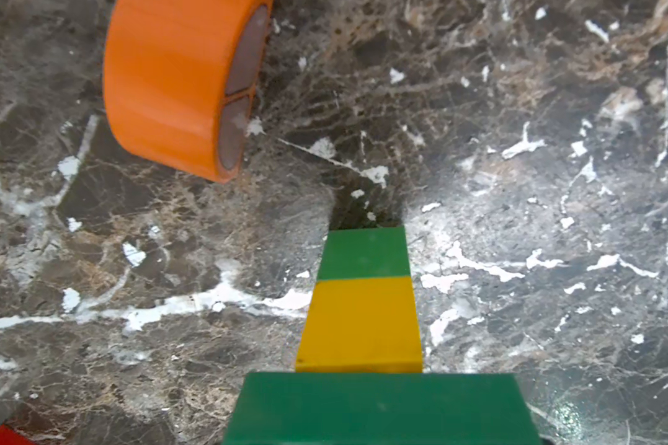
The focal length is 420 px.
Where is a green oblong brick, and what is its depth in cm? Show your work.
Pixel: (363, 253)
Opposite edges: (322, 256), (406, 251)
Size in pixels = sqrt((406 - 322)^2 + (256 - 251)^2) = 84 px
Physical size ≈ 3.0 cm
Distance = focal length * physical size / size in pixels = 420 * 3.0 / 84 = 15.0 cm
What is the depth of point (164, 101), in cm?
11.5
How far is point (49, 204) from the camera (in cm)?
16.7
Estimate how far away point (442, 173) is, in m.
0.162
